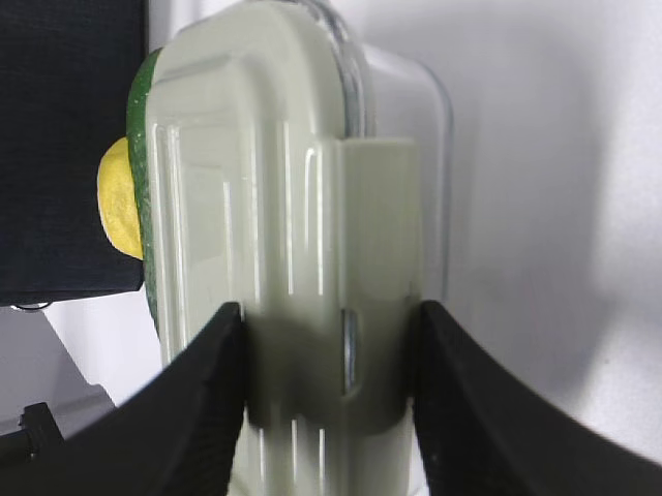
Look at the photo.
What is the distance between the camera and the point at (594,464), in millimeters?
The camera is 61 millimeters from the point at (594,464).
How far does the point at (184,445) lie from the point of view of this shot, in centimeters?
About 6.5 centimeters from the camera.
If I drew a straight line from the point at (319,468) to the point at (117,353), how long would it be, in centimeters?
Just about 38.6 centimeters.
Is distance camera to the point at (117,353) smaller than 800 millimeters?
Yes.
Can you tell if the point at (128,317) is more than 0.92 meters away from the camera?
No.
